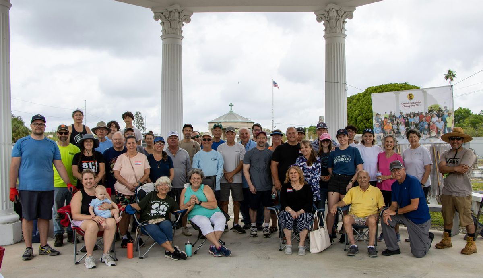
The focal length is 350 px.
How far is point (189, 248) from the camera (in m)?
4.75
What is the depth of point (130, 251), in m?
4.70
